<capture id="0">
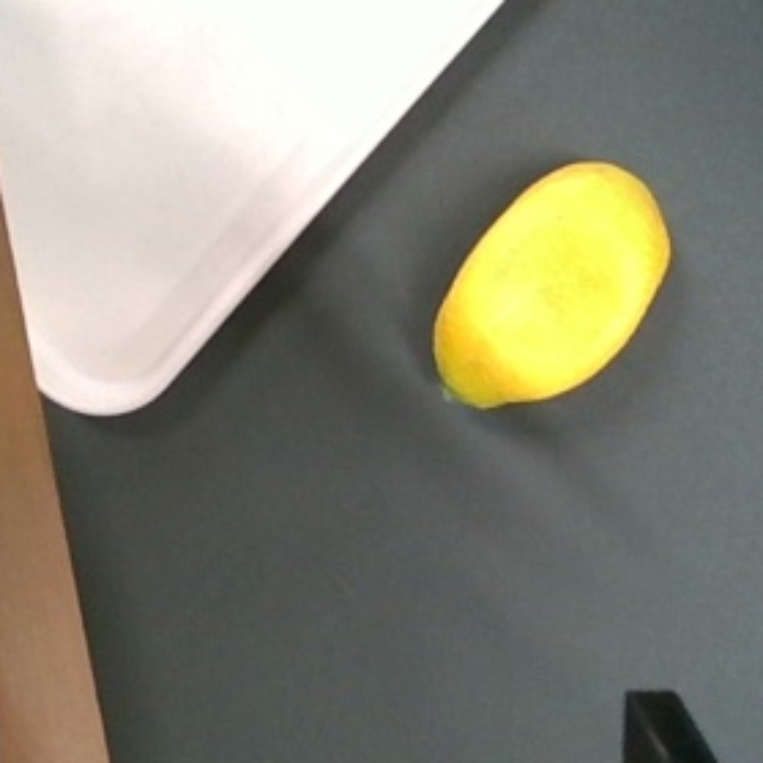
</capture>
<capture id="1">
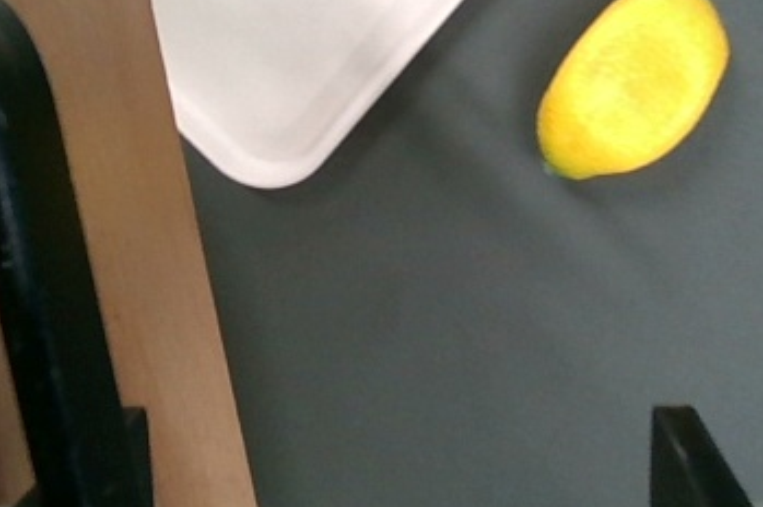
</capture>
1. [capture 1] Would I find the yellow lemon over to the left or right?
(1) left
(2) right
2
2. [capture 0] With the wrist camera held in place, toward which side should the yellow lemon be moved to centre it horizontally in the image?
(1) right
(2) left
2
